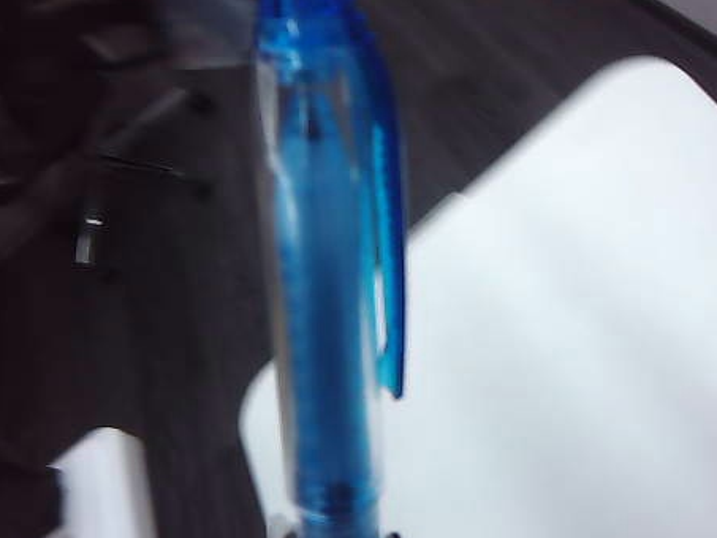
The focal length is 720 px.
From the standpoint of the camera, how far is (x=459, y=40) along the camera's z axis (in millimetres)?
1834

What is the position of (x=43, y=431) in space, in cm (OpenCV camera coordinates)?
(-84.5, 43.7, 201.5)

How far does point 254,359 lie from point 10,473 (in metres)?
1.121

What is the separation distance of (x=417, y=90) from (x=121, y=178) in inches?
45.42

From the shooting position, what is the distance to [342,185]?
0.081 metres

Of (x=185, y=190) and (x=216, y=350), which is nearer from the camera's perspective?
(x=216, y=350)

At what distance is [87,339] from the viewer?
211.8 centimetres

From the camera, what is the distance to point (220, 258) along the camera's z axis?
6.370 feet

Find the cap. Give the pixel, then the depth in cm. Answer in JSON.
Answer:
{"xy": [307, 81], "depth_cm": 7.7}

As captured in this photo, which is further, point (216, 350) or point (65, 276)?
point (65, 276)

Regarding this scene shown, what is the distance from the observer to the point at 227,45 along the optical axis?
0.657ft

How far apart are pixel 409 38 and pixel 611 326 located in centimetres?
161.8

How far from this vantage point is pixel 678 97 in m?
0.544

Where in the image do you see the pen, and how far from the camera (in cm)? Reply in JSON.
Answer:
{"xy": [323, 304], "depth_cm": 8.4}

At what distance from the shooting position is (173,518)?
157.7 cm

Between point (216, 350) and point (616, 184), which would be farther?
point (216, 350)

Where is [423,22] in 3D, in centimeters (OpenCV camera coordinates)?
(17.7, -67.1, 195.9)

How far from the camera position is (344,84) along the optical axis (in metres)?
0.078

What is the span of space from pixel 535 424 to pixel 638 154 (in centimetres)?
22.4
